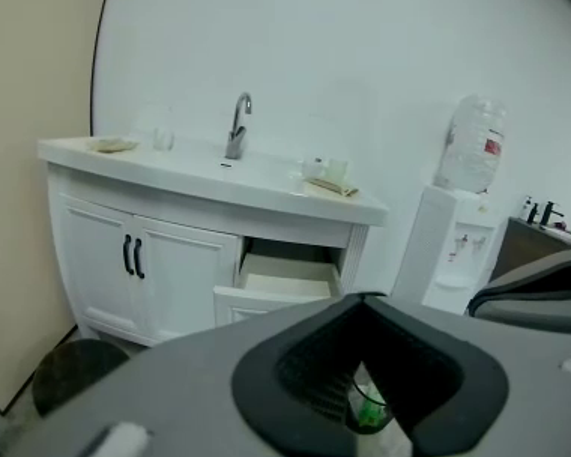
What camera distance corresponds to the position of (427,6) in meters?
0.625

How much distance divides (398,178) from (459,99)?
542 millimetres

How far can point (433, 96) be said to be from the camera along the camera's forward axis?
79.9 cm

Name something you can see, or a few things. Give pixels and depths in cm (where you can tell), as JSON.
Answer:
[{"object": "white sink cabinet", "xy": [163, 266], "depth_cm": 63.9}, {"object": "drawer", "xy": [281, 281], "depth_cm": 64.9}, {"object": "water dispenser", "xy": [468, 220]}]

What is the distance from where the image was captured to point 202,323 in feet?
2.341

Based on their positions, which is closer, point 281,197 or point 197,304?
point 281,197

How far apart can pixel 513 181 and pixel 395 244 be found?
916mm

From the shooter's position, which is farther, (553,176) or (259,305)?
(553,176)

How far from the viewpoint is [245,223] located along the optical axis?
582mm

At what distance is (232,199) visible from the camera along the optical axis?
20.24 inches

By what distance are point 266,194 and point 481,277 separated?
1.693 meters

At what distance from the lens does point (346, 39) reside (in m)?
0.745

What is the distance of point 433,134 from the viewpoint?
86.8cm

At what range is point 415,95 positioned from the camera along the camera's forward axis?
80.7cm

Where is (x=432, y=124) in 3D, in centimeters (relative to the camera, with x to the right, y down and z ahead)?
(68.3, -49.9, 85.0)

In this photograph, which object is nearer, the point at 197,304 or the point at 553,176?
the point at 197,304

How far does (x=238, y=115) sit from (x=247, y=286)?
614 mm

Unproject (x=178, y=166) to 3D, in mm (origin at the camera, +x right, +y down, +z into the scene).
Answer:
(-332, -176, 682)
